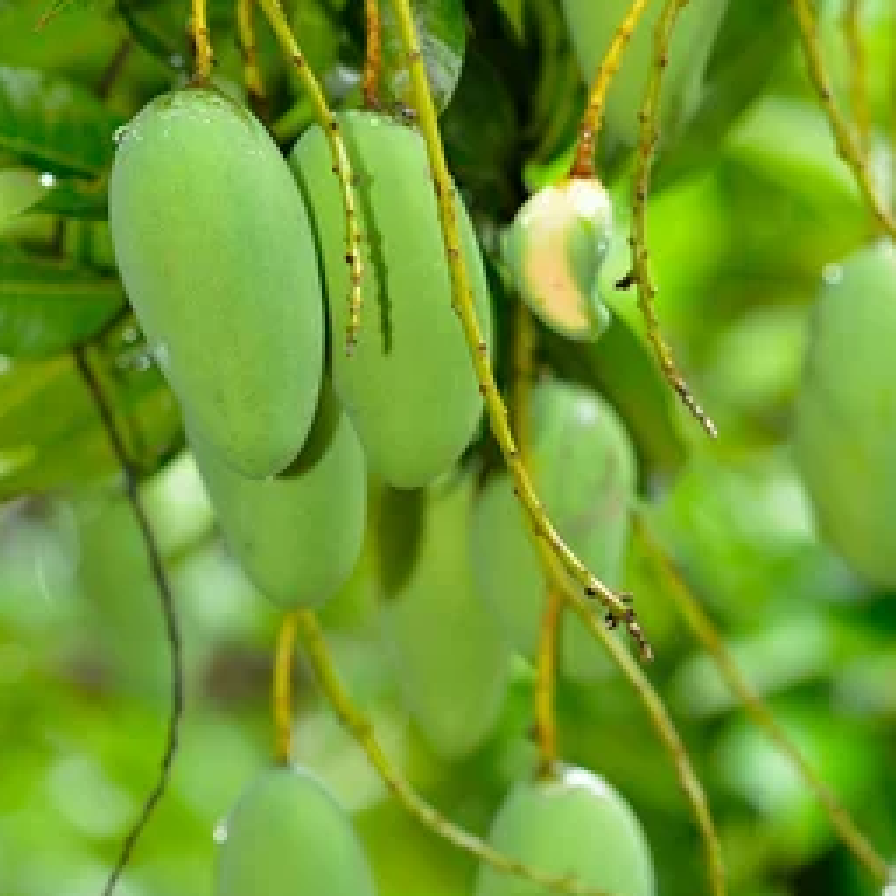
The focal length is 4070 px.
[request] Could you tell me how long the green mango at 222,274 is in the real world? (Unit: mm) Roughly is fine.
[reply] about 109 mm
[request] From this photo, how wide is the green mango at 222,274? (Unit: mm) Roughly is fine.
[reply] about 52 mm
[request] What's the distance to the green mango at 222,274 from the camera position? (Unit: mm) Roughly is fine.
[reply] about 1120 mm
